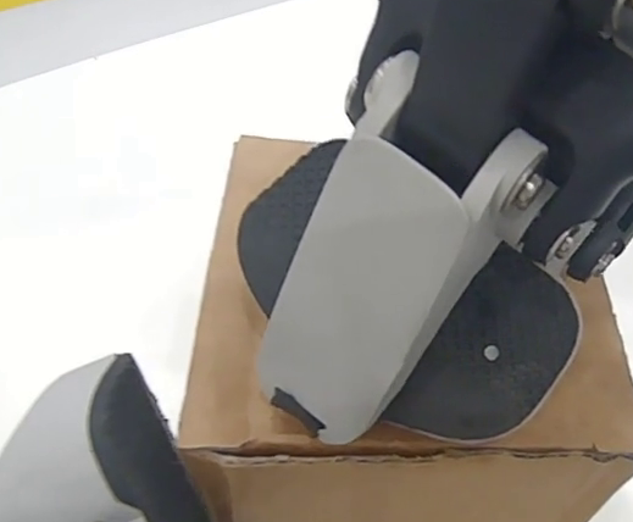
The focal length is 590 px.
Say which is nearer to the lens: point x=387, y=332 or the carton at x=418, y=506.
point x=387, y=332
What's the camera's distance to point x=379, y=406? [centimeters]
10 centimeters
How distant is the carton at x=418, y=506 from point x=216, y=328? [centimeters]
5 centimeters
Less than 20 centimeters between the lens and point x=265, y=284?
yes
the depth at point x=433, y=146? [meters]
0.08 meters
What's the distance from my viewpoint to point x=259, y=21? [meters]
0.37 meters
